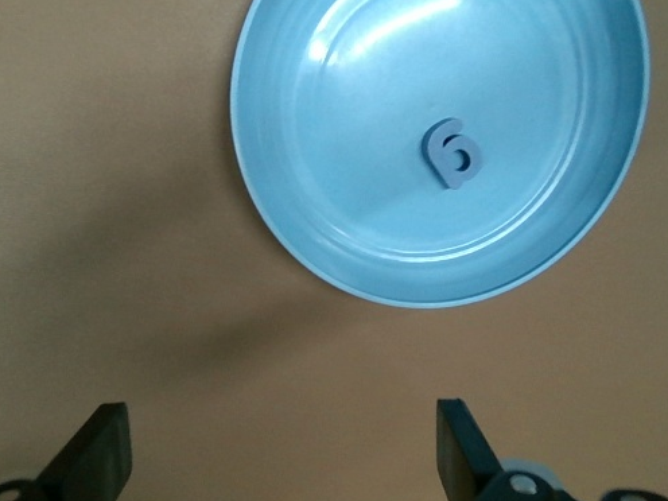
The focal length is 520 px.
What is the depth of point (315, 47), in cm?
24.2
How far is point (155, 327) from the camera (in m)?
0.277
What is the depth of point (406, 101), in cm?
25.5
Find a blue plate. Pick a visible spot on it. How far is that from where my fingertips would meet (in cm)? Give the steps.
Where the fingertips would meet: at (285, 407), depth: about 16.4 cm
Blue plate: at (441, 70), depth: about 25.2 cm
Forward = object depth - fingertip depth = 25.2 - 16.4 = 8.8 cm
Right of the fingertips: about 7.0 cm
Down from the fingertips: about -13.1 cm
Distance = sqrt(forward^2 + right^2 + down^2) = sqrt(8.8^2 + 7.0^2 + (-13.1)^2) = 17.3 cm
